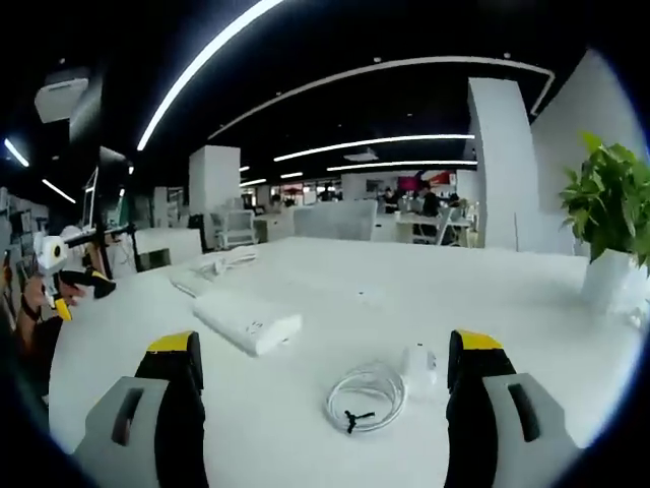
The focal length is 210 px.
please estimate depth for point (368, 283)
It's roughly 48.5 cm from the lens.
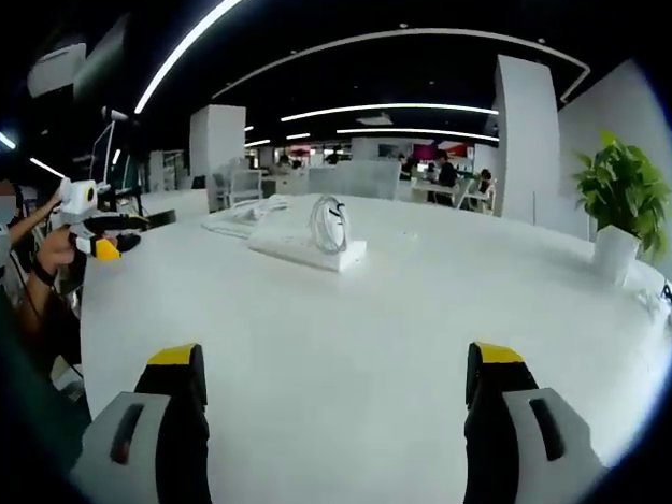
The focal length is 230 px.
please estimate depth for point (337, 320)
It's roughly 22.5 cm from the lens.
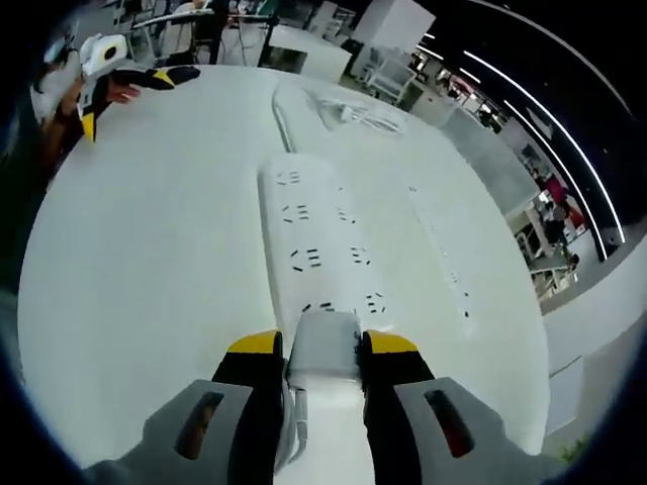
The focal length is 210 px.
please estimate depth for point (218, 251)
It's roughly 17.2 cm from the lens.
